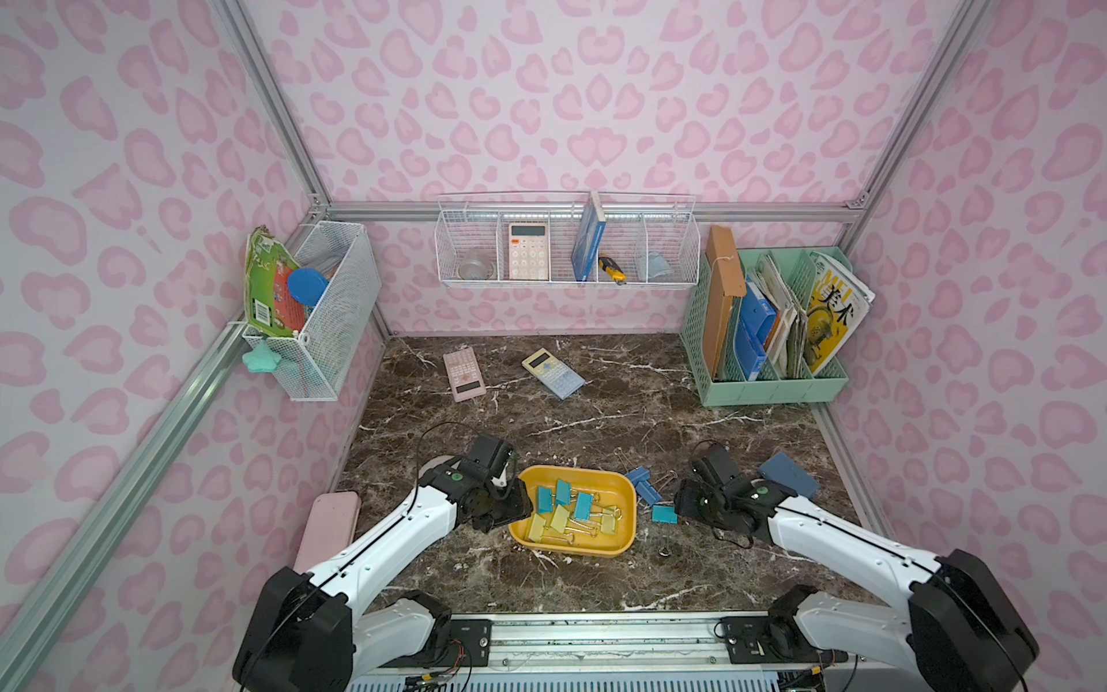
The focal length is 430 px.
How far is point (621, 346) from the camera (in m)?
1.208
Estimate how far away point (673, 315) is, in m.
1.229
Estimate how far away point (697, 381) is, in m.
1.119
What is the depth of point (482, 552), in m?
0.850
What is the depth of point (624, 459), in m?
0.974
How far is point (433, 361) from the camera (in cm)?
117.5
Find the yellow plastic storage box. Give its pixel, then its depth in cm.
(590, 511), 88.7 cm
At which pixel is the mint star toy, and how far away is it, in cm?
(266, 360), 63.8 cm
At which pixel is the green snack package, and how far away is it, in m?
(270, 303), 0.716 m
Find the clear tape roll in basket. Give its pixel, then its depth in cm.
(470, 269), 97.8 cm
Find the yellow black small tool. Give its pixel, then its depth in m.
(617, 273), 0.941 m
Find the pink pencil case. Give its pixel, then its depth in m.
(332, 515), 0.877 m
